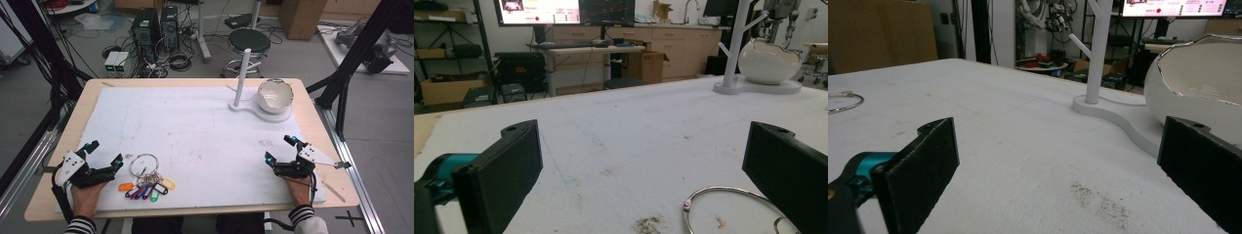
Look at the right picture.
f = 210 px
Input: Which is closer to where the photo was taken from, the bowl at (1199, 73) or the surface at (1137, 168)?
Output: The surface at (1137, 168)
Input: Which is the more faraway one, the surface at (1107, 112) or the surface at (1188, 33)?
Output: The surface at (1188, 33)
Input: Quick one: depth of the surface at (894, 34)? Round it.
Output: 1.75 metres
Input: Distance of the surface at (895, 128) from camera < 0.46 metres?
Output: Yes
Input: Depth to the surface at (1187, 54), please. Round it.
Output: 0.26 metres
